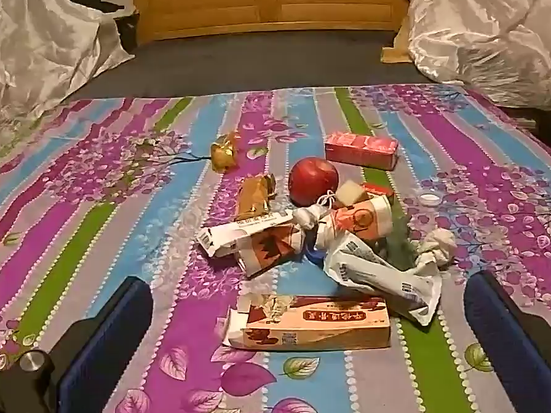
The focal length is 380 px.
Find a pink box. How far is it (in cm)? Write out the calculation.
Position in the image: (345, 148)
Opposite edges: (325, 144), (396, 154)
Span in the image = sqrt((396 - 325)^2 + (154 - 144)^2) = 72 px
Physical span ≈ 13.5 cm
Distance = focal length * physical span / span in the image = 380 * 13.5 / 72 = 71.2 cm
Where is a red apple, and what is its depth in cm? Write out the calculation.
Position in the image: (311, 176)
Opposite edges: (289, 192), (333, 165)
Span in the image = sqrt((333 - 289)^2 + (192 - 165)^2) = 52 px
Physical span ≈ 8.0 cm
Distance = focal length * physical span / span in the image = 380 * 8.0 / 52 = 58.5 cm
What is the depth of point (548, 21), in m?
1.345
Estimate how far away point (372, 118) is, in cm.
89.1
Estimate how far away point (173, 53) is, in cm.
160.1
